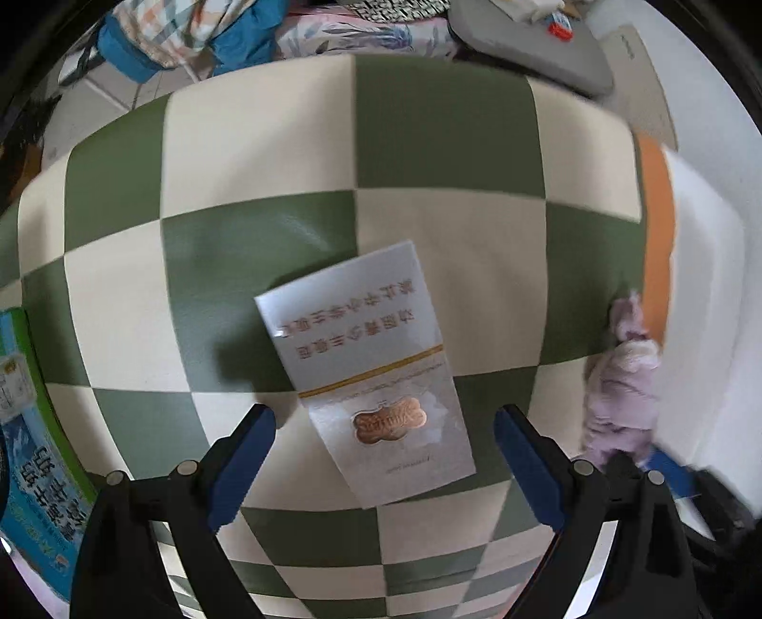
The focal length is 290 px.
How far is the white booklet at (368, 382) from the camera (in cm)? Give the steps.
Real size ≈ 5.7 cm
Edge pixels: (304, 404), (445, 356)
Size in pixels = √((445 - 304)² + (404 - 356)²) = 149 px
Distance from the camera = focal length × real size / size in pixels = 290 × 5.7 / 149 = 11.1 cm
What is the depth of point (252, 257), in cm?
9.1
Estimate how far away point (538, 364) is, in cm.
11.8
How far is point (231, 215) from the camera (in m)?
0.09
